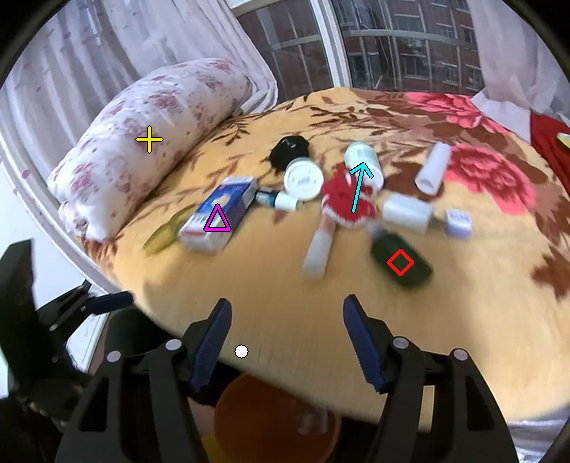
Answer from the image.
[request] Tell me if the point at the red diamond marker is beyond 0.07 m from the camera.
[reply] yes
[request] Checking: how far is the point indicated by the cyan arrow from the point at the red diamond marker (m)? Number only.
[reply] 0.147
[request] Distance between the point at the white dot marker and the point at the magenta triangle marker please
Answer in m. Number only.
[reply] 0.140
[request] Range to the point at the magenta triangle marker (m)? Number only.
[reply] 0.229
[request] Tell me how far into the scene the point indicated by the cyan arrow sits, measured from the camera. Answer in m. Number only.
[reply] 0.241
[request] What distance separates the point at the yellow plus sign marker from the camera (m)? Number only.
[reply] 0.361
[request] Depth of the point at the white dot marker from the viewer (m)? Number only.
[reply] 0.166
